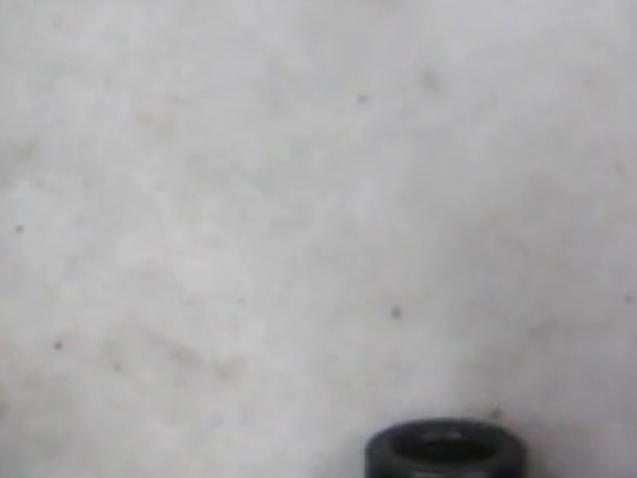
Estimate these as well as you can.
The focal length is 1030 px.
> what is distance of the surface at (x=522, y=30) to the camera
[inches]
About 4.4 in
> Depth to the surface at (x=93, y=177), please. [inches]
About 4.7 in
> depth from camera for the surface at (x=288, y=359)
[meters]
About 0.121 m
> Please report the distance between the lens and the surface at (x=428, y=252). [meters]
About 0.117 m
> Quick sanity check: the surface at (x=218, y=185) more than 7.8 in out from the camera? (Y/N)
N
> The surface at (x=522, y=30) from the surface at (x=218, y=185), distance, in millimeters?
About 38 mm
